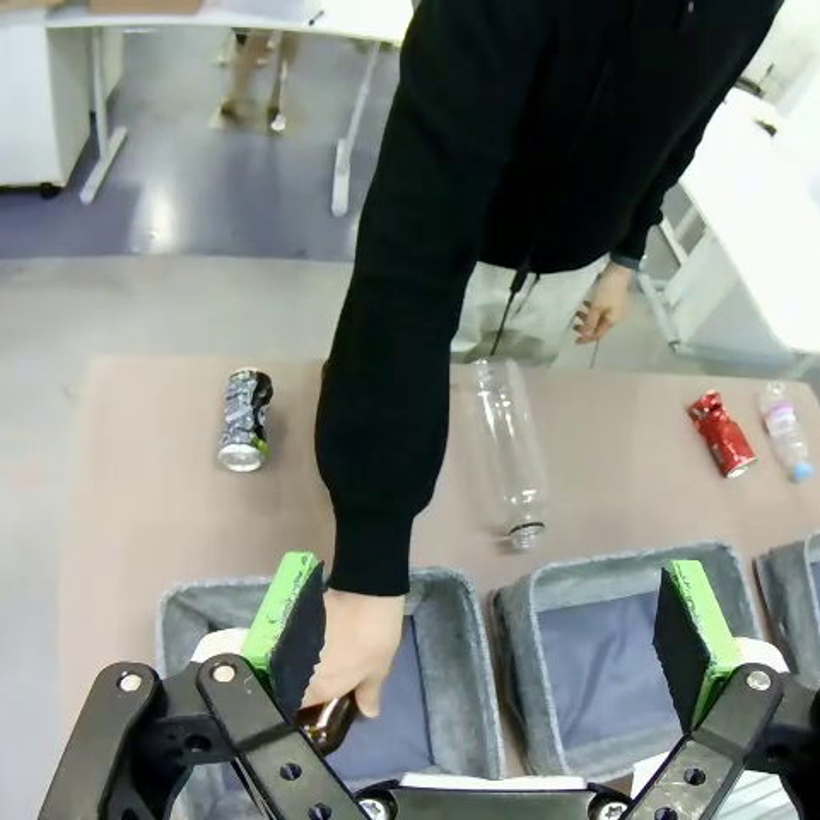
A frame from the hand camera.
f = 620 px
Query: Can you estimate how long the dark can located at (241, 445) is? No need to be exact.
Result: I'd say 114 mm.
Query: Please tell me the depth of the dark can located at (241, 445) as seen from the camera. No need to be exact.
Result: It's roughly 632 mm from the lens.
